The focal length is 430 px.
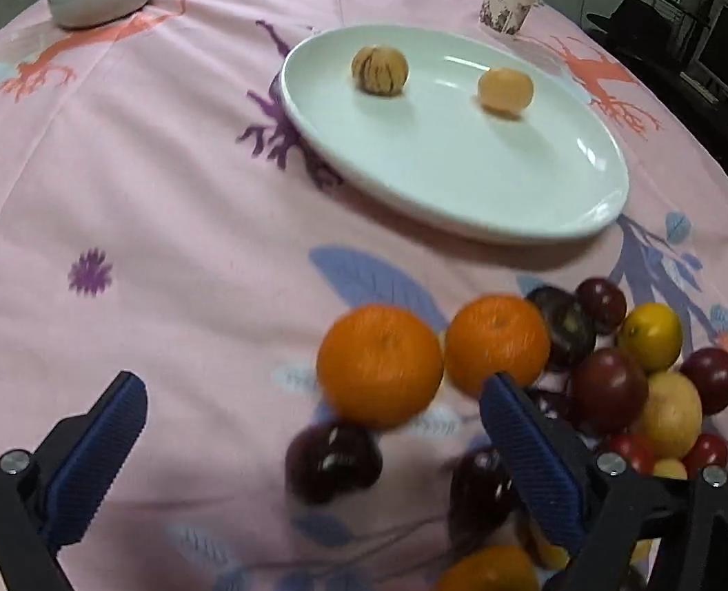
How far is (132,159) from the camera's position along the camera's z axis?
0.731 feet

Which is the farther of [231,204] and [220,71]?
[220,71]

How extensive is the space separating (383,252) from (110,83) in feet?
0.88

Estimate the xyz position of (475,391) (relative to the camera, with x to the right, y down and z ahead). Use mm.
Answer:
(46, 40, 168)

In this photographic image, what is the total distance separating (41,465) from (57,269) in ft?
0.50

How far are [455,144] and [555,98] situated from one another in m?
0.14

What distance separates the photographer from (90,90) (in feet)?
0.86

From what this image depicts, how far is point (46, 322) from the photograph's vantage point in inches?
6.18

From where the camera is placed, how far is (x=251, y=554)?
126 millimetres

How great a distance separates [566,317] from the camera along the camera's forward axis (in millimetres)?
188

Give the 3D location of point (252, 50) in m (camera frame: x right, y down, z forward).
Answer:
(-0.096, -0.221, 0.327)

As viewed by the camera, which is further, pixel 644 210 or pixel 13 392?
pixel 644 210

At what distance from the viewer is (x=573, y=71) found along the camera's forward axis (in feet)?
1.33

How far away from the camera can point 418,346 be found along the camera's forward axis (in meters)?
0.15

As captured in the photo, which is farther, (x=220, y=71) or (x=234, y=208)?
(x=220, y=71)

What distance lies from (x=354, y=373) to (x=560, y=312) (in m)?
0.11

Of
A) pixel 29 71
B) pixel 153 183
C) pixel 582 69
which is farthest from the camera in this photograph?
pixel 582 69

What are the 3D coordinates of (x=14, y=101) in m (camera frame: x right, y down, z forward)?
(-0.299, -0.163, 0.243)

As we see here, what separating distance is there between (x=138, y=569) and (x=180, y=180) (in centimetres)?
20.1

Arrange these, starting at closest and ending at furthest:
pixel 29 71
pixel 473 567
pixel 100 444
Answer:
pixel 100 444 < pixel 473 567 < pixel 29 71

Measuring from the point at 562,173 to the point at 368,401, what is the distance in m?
0.24

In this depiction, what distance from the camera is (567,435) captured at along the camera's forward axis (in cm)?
8.5

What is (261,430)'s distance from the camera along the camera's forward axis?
0.15 meters
